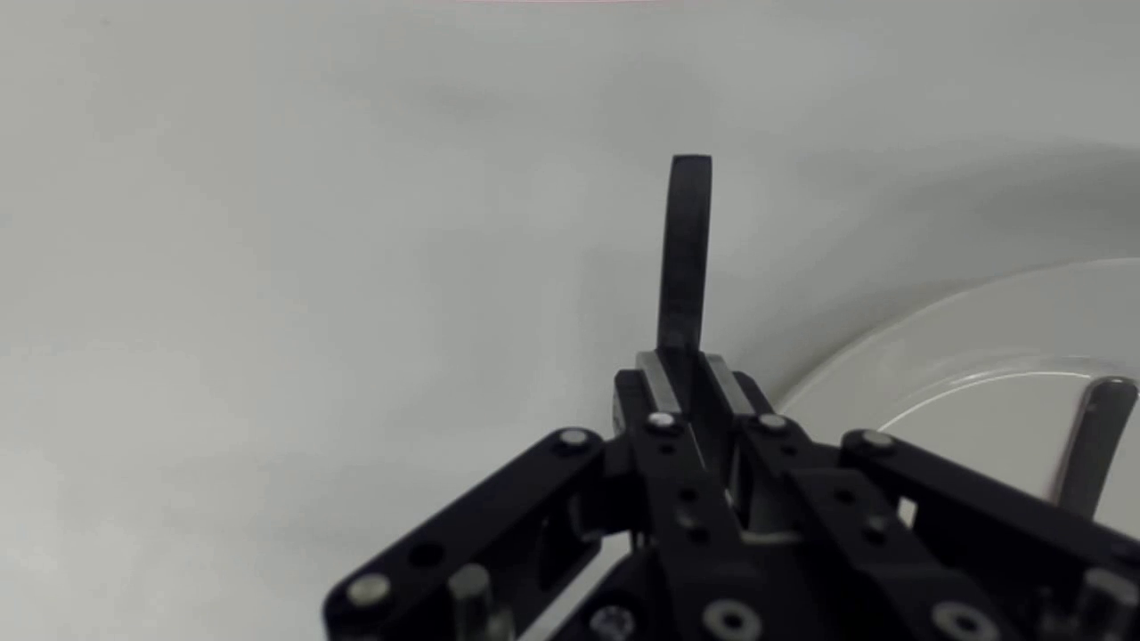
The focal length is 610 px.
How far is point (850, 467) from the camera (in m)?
0.116
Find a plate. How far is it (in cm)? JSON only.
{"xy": [927, 401], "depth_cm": 23.2}
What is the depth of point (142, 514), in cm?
25.8
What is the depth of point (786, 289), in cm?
22.1
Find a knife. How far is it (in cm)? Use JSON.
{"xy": [687, 249], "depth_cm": 16.4}
